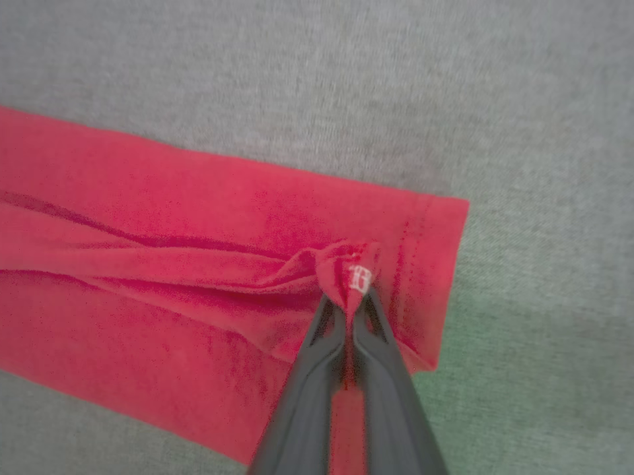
Operator: Tell me the distance from the viewpoint to the garment at (115, 198). [centimeters]
Robot: 14.6
Operator: Has pixel (285, 129) got more than 6 centimetres of space between it and the camera? Answer yes or no.
Robot: Yes
Operator: Along the viewing direction, how far away is pixel (334, 68)? [centimeters]
Robot: 14.5
Operator: please estimate depth for pixel (76, 358)
[centimeters]
Robot: 14.5
Operator: Give the depth of pixel (508, 69) relative to the camera. [centimeters]
Robot: 13.6
Operator: What is the distance between the camera and pixel (486, 140)? [centimeters]
Robot: 13.2
Operator: Does pixel (571, 346) sit beyond the 5 centimetres mark from the camera? Answer yes or no.
Robot: Yes
